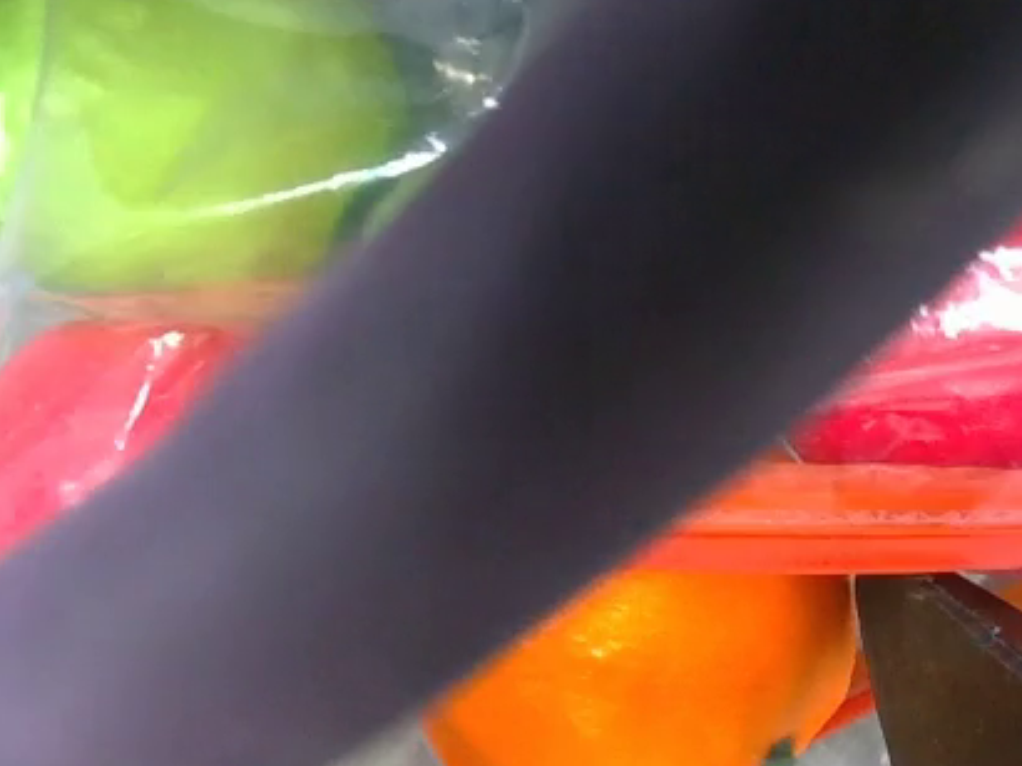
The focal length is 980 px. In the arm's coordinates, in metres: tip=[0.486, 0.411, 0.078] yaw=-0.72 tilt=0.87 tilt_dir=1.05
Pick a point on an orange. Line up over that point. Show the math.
Orange: at (667, 700)
Going straight down, the gripper lands at: (651, 516)
Offset right in the image ≈ 0.016 m
Offset up in the image ≈ -0.019 m
Image right, in the arm's axes = (cos(yaw), sin(yaw)) = (cos(-0.72), sin(-0.72)) = (0.752, -0.659)
Image up, in the arm's axes = (-sin(yaw), cos(yaw)) = (0.659, 0.752)
Move = offset right * image right + offset up * image up = 0.016 * (0.752, -0.659) + (-0.019) * (0.659, 0.752) = (0.000, -0.025) m
Target = tip + move = (0.486, 0.411) + (0.000, -0.025) = (0.486, 0.386) m
Length of the move = sqrt(0.000^2 + (-0.025)^2) = 0.025 m
Lined up to begin with (within 0.02 m)? 0.025 >= 0.02, so no
